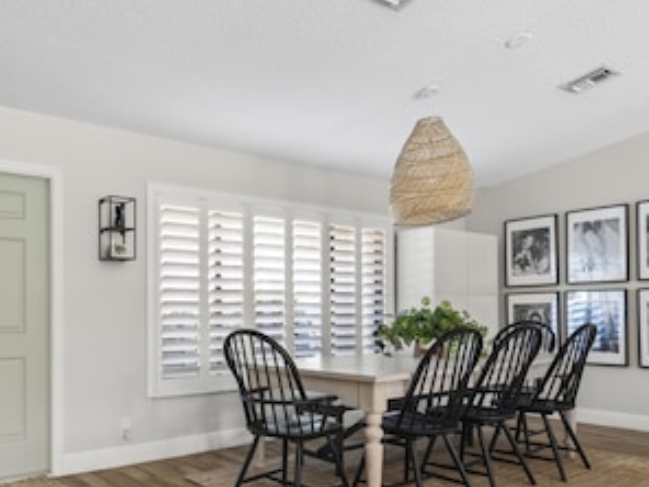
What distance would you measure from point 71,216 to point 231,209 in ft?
4.44

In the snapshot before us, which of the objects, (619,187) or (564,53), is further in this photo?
(619,187)

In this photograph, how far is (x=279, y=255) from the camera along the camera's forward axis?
500cm

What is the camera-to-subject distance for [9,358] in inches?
131

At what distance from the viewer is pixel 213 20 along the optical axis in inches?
124

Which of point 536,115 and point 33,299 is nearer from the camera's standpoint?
point 33,299

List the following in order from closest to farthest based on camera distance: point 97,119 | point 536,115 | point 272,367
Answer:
point 272,367 → point 97,119 → point 536,115

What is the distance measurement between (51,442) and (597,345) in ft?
16.6

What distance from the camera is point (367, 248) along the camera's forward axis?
5.88m

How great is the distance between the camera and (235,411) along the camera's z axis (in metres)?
4.60

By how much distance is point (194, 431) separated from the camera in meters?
4.27

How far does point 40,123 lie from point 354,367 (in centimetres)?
253

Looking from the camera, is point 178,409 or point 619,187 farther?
point 619,187

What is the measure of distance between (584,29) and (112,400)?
3797 millimetres

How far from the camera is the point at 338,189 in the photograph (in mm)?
5767

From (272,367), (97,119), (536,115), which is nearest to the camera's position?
(272,367)

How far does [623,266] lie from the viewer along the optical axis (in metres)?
6.06

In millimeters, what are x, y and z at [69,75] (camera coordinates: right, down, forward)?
(-1516, -987, 3302)

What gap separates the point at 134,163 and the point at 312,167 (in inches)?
72.2

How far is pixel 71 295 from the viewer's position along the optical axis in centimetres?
366

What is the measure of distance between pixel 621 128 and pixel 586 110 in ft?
2.39

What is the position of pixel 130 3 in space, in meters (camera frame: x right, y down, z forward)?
(-0.98, -1.17, 2.87)

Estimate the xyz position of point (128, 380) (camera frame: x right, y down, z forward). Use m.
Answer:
(-1.42, 0.98, 3.91)
